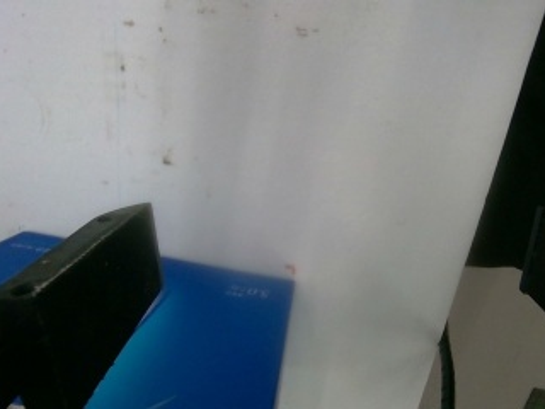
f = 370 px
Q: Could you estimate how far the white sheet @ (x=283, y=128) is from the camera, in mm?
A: 285 millimetres
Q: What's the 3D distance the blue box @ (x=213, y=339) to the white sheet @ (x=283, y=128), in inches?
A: 6.2 inches
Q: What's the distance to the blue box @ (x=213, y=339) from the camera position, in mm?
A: 241 millimetres
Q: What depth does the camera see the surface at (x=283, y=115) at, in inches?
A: 11.1 inches
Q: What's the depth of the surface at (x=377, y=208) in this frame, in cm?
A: 29.4 centimetres
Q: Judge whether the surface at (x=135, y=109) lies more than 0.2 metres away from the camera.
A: Yes
